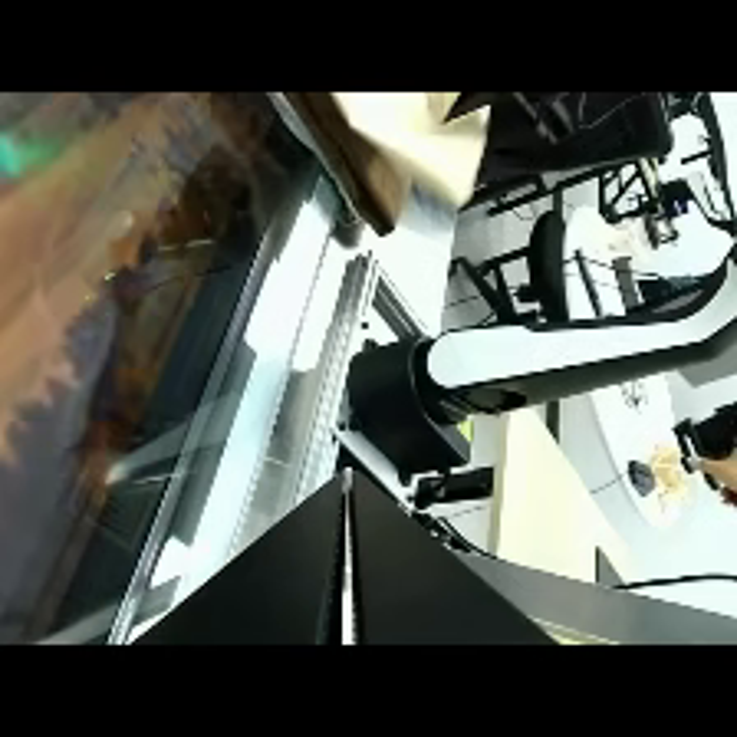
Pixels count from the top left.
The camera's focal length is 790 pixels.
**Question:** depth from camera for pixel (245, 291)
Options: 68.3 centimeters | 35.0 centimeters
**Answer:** 68.3 centimeters

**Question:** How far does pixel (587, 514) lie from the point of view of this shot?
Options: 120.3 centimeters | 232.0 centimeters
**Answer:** 120.3 centimeters

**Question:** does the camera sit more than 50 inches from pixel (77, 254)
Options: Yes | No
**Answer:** No

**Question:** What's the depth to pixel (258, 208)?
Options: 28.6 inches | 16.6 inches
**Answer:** 28.6 inches

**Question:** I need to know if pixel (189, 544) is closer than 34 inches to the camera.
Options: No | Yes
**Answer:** Yes

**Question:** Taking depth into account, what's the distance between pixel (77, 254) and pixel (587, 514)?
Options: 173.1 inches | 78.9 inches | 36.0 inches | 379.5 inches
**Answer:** 36.0 inches

